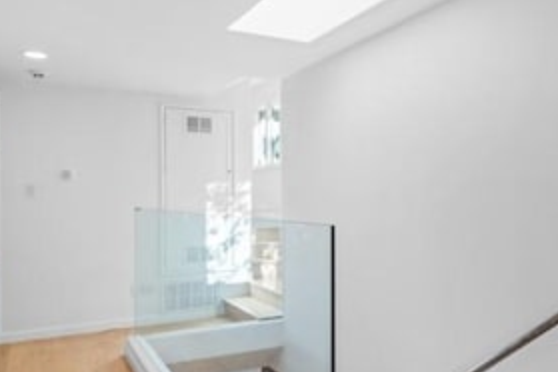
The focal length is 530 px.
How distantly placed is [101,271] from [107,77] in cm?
194

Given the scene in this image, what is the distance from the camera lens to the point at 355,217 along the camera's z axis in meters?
3.71

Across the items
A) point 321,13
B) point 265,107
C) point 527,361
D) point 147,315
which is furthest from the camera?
point 265,107

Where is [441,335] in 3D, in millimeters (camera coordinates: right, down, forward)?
(910, 827, 2857)

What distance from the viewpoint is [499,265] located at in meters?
2.46

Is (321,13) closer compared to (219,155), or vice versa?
(321,13)

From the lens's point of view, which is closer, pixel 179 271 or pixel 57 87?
pixel 179 271

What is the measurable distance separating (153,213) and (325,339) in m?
2.50

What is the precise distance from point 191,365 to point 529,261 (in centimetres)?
210

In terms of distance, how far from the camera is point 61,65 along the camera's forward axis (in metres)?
4.48

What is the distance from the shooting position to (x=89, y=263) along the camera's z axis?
5.53 metres

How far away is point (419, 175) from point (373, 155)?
1.66 feet

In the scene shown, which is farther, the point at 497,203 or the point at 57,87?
the point at 57,87

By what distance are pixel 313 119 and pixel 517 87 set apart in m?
2.03

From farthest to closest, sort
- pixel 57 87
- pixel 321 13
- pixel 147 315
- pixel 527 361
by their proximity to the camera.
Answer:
pixel 57 87
pixel 147 315
pixel 321 13
pixel 527 361

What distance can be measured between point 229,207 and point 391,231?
3110mm

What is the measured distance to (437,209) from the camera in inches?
114

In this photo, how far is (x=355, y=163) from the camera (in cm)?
370

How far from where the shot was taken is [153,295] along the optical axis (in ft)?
13.3

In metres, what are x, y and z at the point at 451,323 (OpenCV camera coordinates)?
(0.94, 0.74, 2.79)

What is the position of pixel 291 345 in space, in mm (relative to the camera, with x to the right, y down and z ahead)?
(63, 656, 2194)

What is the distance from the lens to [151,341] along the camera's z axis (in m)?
4.00

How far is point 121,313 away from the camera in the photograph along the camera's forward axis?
5.62 metres
